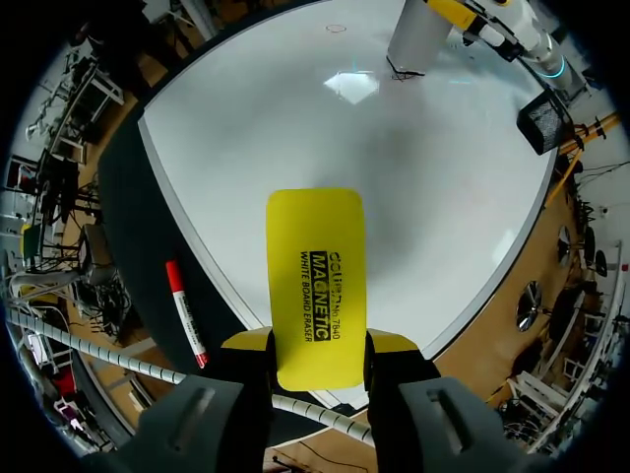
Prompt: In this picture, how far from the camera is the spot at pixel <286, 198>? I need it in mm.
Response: 95 mm

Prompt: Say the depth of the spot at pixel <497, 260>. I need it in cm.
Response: 18.0 cm

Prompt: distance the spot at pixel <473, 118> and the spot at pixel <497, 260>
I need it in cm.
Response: 19.1 cm

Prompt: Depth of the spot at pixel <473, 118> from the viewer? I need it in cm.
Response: 18.8 cm

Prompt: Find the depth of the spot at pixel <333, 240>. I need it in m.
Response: 0.093 m

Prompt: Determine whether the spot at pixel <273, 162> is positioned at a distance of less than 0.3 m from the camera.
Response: yes

